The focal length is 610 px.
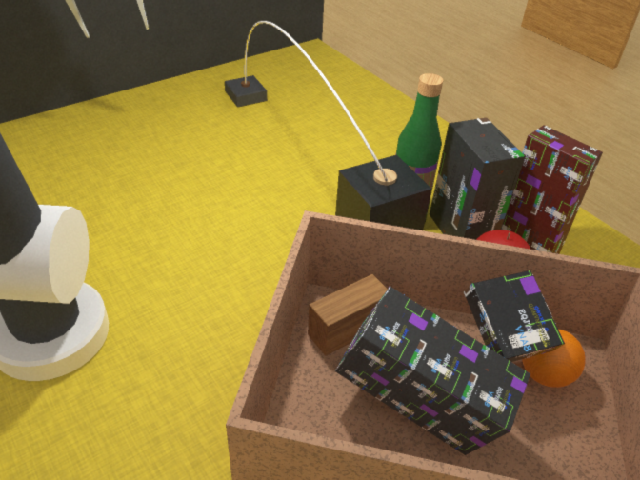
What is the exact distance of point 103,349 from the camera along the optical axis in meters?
0.72

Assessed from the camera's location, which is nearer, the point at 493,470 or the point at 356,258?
the point at 493,470

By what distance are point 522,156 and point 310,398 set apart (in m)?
0.40

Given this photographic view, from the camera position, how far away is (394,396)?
0.62 metres

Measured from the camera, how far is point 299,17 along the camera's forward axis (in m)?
1.32

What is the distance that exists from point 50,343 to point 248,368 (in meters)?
0.26

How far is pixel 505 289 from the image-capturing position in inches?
26.21

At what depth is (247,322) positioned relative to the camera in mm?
764

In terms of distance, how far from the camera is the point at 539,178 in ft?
2.61

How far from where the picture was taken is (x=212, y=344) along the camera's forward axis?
0.74 m

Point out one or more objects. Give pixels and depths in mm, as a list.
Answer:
- box (434, 373): 571 mm
- block (343, 313): 702 mm

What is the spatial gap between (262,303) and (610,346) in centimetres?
43.2

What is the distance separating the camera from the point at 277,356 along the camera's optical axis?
2.214 ft

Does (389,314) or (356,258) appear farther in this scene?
(356,258)

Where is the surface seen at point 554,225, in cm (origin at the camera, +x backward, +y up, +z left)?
(-81.0, 2.0, -31.2)

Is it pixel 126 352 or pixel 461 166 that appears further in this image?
pixel 461 166

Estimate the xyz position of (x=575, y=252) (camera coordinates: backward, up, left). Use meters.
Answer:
(-0.888, -0.019, -0.372)

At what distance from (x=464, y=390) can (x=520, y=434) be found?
0.469 feet
